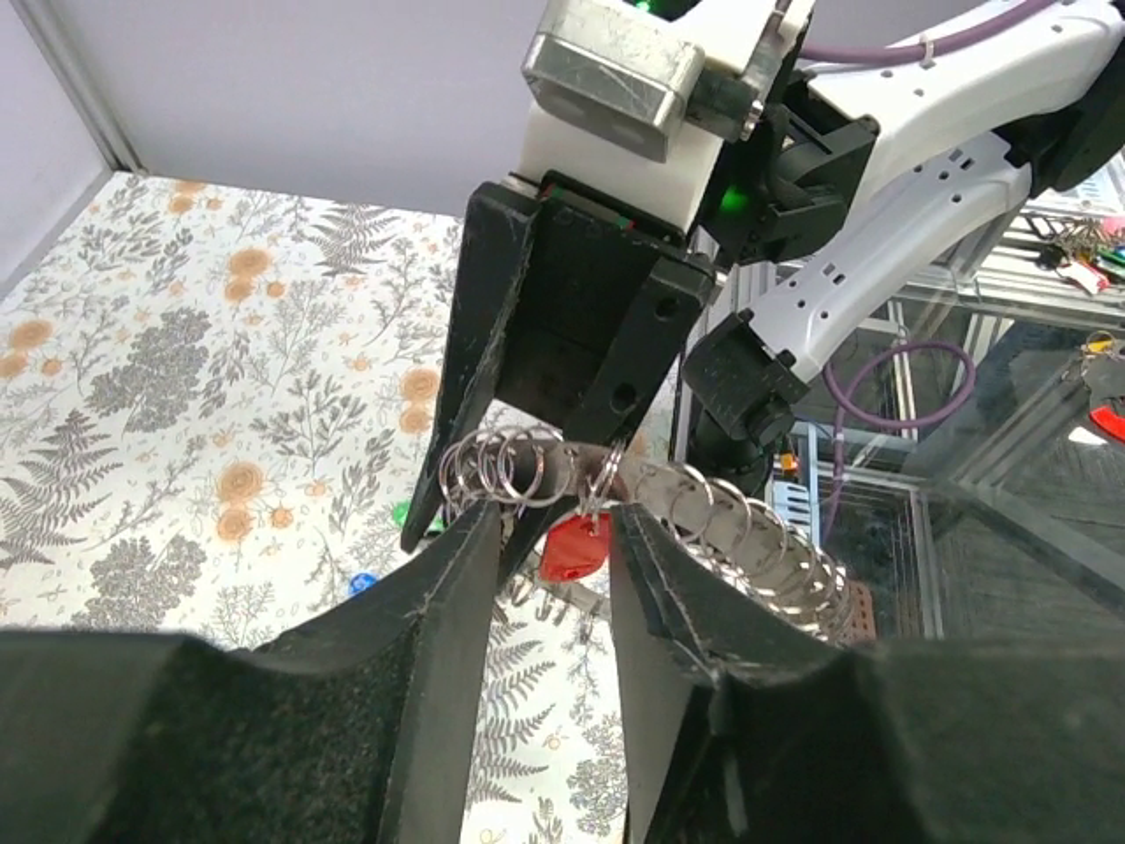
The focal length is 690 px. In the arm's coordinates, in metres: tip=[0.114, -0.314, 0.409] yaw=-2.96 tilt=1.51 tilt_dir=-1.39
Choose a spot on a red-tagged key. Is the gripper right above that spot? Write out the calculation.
Red-tagged key: at (575, 549)
Spot straight below the gripper: (533, 799)
Gap right in the picture ≈ 0.009 m
Gap up in the picture ≈ 0.023 m
Picture right, in the arm's axes = (cos(yaw), sin(yaw)) = (cos(-2.96), sin(-2.96)) = (-0.984, -0.181)
Picture up, in the arm's axes = (-sin(yaw), cos(yaw)) = (0.181, -0.984)
Move = gap right × picture right + gap up × picture up = 0.009 × (-0.984, -0.181) + 0.023 × (0.181, -0.984) = (-0.005, -0.024) m
Target = tip + move = (0.114, -0.314) + (-0.005, -0.024) = (0.109, -0.338) m
Length of the move = √((-0.005)² + (-0.024)²) = 0.025 m
Lined up (within 0.02 m)? 0.025 ≥ 0.02, so no
